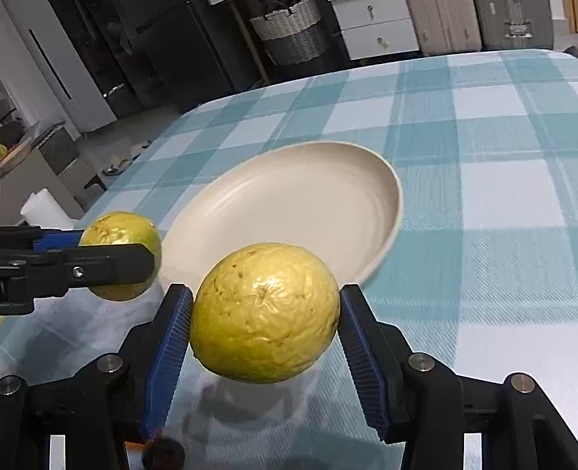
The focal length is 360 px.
**What is the distance between the camera and point (332, 137)?**
37.8 cm

**I'd like the distance from the camera to point (64, 301).**
33.5 cm

**Check whether the distance from the camera to point (259, 205) exceeds 10 cm.**
yep

